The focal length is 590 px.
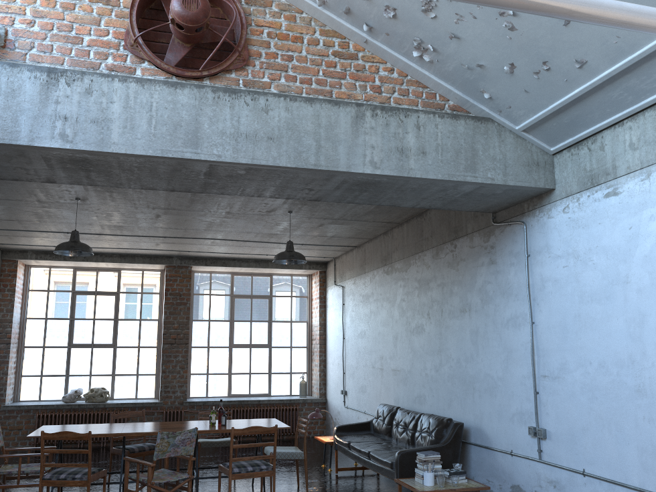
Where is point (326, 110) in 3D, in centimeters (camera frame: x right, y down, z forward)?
(-2, -122, 533)

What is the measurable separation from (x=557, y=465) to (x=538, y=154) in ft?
9.80

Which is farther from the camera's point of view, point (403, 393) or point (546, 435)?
point (403, 393)

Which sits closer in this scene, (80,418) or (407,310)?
(407,310)

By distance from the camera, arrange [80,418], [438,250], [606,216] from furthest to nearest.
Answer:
[80,418]
[438,250]
[606,216]

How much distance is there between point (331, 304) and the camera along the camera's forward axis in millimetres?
13264

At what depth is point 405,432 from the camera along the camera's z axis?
26.6ft

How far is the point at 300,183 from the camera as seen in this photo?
5.63 m

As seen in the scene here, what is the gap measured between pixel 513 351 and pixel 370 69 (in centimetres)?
334

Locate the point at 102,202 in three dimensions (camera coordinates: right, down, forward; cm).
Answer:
(-314, -60, 822)

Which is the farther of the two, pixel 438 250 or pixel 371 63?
pixel 438 250

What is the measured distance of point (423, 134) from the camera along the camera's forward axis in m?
5.56

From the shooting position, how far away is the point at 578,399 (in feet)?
17.8

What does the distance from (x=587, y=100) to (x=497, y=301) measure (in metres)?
2.57

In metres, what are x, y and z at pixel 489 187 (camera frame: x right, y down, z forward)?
(1.58, -0.57, 5.82)

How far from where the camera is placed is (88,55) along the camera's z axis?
493 cm

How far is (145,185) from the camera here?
5.70m

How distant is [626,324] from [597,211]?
40.6 inches

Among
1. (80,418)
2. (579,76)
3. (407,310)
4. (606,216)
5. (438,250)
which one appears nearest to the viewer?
(579,76)

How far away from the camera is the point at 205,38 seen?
535cm

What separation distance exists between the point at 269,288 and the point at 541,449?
9.05m

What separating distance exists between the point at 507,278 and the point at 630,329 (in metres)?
1.83

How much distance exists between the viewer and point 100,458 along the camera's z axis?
10.4 m
